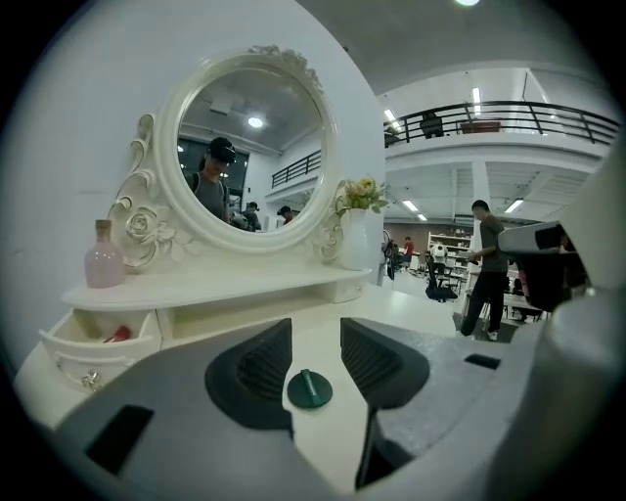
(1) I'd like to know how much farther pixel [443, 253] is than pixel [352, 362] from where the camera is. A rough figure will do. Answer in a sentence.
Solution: The depth of pixel [443, 253] exceeds that of pixel [352, 362] by 314 cm.
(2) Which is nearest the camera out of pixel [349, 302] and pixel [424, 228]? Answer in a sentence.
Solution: Between pixel [424, 228] and pixel [349, 302], the nearer to the camera turns out to be pixel [349, 302].
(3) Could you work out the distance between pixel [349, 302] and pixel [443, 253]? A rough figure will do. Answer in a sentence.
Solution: The direct distance between pixel [349, 302] and pixel [443, 253] works out to 435 cm.
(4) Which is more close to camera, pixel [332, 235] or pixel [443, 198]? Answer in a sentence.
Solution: Weighing pixel [332, 235] against pixel [443, 198] for camera distance, the nearer is pixel [332, 235].
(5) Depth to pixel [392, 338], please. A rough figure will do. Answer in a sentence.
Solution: The estimated depth of pixel [392, 338] from the camera is 6 cm.
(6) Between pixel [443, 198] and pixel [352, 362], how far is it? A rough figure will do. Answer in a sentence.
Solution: The estimated distance from pixel [443, 198] to pixel [352, 362] is 545 cm.
